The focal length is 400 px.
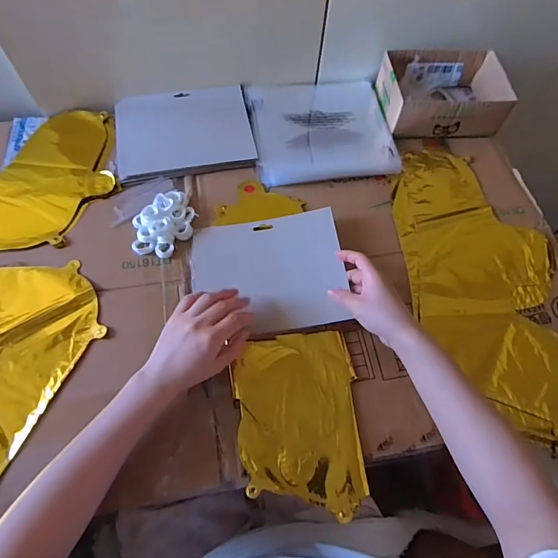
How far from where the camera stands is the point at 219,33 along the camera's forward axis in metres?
0.620

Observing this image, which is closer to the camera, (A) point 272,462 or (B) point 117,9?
(A) point 272,462

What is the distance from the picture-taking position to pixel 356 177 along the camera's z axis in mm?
624

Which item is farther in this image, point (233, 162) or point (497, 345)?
point (233, 162)

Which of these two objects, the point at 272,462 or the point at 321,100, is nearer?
the point at 272,462

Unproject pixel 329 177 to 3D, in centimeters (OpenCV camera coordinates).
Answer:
(7.9, -15.8, 61.9)

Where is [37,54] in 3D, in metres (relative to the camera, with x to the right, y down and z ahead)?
(-0.335, -0.312, 0.554)

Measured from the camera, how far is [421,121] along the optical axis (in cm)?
62.7

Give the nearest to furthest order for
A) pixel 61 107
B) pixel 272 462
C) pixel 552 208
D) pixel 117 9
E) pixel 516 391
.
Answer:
pixel 272 462, pixel 516 391, pixel 117 9, pixel 61 107, pixel 552 208

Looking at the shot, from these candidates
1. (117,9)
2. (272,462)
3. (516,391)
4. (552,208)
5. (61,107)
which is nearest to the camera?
(272,462)

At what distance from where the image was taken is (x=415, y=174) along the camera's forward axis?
63.2 centimetres

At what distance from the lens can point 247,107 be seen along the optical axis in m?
0.654

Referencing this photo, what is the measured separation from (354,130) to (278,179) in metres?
0.162

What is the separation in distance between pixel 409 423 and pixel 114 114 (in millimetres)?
638

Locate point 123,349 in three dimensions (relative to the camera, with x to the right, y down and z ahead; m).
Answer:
(-0.191, 0.086, 0.493)

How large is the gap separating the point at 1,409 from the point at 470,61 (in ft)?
2.781

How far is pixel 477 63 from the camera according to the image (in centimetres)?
67.3

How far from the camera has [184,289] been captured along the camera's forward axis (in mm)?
524

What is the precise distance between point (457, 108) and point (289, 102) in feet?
0.879

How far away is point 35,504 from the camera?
0.350m

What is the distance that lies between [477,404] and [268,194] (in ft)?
1.250

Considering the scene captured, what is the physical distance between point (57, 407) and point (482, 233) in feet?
1.929

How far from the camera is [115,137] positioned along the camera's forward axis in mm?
631
